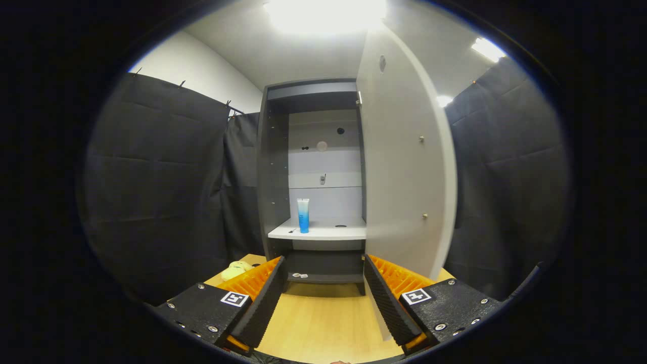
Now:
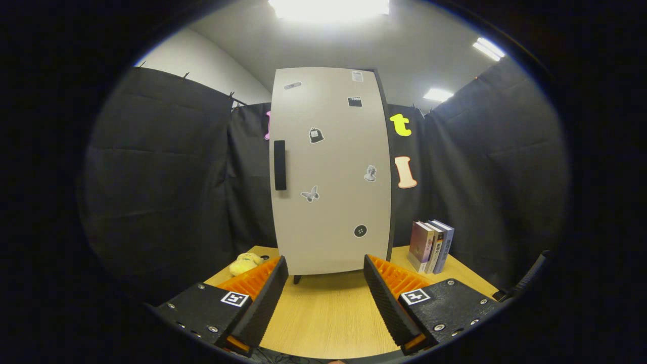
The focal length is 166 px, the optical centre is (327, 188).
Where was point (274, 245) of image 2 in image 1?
[268, 255]
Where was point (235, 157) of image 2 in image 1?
[231, 166]
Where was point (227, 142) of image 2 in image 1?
[224, 151]
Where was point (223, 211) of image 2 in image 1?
[219, 219]
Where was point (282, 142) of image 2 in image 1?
moved
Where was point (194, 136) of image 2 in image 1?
[191, 145]
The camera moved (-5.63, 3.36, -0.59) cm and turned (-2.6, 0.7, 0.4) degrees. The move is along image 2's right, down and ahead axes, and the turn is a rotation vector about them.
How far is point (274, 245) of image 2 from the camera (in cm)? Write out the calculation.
Match in image 1: (268, 255)
Lens distortion: too large to triangulate
Estimated depth ≈ 104.4 cm
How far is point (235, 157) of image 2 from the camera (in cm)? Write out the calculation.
Match in image 1: (231, 166)
Lens distortion: too large to triangulate
Estimated depth ≈ 107.7 cm
